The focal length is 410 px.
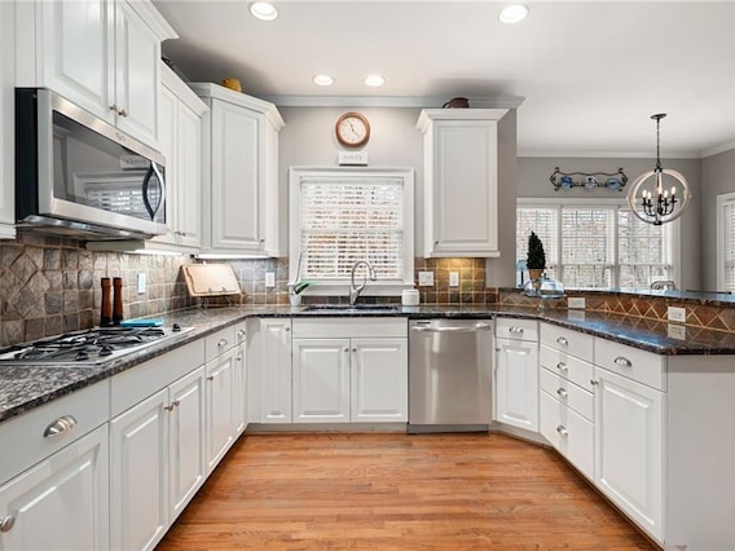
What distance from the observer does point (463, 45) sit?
2.79 m

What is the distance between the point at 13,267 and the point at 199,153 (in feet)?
5.13

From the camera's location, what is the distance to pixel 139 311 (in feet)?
8.52

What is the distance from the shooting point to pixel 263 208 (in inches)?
127

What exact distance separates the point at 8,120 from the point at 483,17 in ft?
7.97

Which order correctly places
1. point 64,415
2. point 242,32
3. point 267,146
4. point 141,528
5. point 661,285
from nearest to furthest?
point 64,415 → point 141,528 → point 242,32 → point 267,146 → point 661,285

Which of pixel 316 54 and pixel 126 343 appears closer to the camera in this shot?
pixel 126 343

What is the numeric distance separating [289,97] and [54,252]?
235 centimetres

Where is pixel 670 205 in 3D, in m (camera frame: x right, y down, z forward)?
(3.66, -0.85, 4.94)

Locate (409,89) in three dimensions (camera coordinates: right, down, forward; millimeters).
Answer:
(355, -1560, 3450)

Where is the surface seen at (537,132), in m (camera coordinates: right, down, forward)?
(2.01, -1.69, 4.84)

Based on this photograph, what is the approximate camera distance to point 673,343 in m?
1.74

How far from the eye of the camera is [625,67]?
3.20 m

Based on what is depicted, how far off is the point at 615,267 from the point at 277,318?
5.06 metres

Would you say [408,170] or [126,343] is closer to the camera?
[126,343]

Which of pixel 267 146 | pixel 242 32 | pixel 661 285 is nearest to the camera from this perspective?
pixel 242 32

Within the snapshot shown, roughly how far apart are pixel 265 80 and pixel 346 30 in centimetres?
97

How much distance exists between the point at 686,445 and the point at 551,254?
4475 millimetres

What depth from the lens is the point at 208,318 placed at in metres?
2.65

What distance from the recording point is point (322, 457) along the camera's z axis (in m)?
2.69

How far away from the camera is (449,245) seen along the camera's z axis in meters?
3.37

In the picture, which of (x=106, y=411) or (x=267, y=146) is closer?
(x=106, y=411)

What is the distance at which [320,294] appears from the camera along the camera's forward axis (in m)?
3.58
